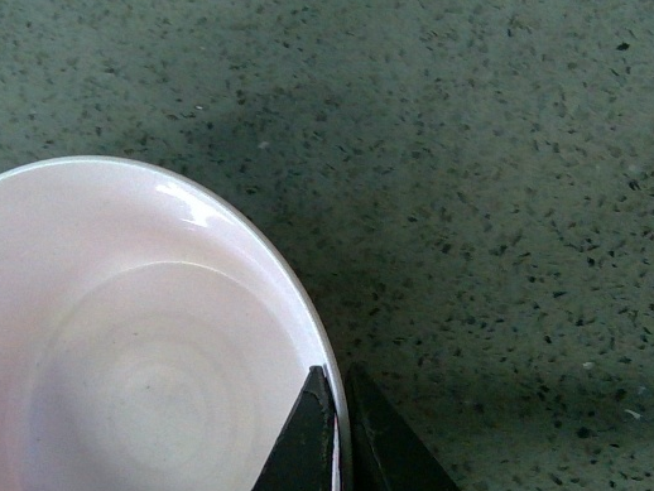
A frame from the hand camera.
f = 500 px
What's the depth to the surface at (629, 415)?
Options: 2.7 cm | 12.5 cm | 5.8 cm | 1.3 cm
Answer:
12.5 cm
closer one? the surface at (270, 39) / the surface at (490, 462)
Options: the surface at (490, 462) | the surface at (270, 39)
Answer:
the surface at (490, 462)
What's the distance from my viewpoint to the surface at (533, 216)?
Options: 14.1 cm | 22.8 cm
Answer:
14.1 cm
Where along the depth axis is the surface at (351, 165), counting from the camera?
Options: 15.3 cm | 29.2 cm
Answer:
15.3 cm
How far is the surface at (172, 105) from me, looking through this camera?
Options: 9.2 cm | 16.8 cm
Answer:
16.8 cm
